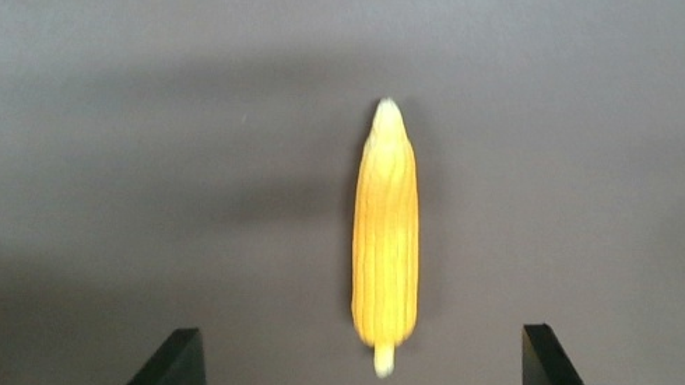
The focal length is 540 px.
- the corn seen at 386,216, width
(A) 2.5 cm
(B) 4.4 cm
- (B) 4.4 cm
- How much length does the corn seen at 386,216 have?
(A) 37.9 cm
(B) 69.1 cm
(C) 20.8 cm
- (C) 20.8 cm
